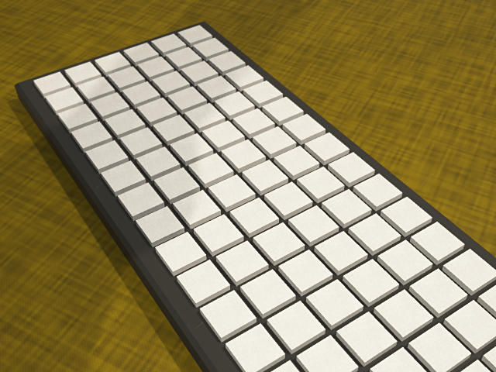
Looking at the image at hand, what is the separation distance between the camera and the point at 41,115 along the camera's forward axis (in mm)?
341

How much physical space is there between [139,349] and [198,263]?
4.2 centimetres

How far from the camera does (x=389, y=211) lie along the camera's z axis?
28.2cm

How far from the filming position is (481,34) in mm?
427

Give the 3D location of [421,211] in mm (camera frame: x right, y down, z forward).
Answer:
(78, 12, 281)

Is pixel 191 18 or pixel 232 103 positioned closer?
pixel 232 103

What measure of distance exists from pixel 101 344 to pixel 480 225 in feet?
0.604

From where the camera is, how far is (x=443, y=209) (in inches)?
12.13

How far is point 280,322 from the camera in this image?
240 millimetres

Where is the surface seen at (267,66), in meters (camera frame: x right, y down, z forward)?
(0.013, -0.077, 0.402)

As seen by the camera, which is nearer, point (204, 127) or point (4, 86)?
point (204, 127)

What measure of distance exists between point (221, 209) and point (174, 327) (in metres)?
0.061

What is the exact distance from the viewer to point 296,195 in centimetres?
29.0

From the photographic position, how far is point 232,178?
0.979ft

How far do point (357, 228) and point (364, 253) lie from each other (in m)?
0.014

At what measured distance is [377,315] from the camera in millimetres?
245
